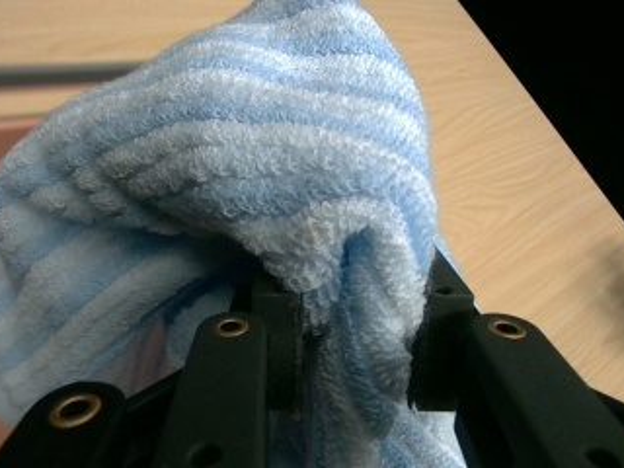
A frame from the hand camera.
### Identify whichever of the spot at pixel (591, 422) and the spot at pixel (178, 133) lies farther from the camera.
Looks like the spot at pixel (178, 133).

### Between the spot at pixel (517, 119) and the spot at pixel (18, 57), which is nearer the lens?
The spot at pixel (18, 57) is nearer the lens.

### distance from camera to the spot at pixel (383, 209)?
Roughly 7.5 centimeters.

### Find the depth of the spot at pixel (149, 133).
8.4 centimeters or so.

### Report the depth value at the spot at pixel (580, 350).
That's 42.1 centimeters.

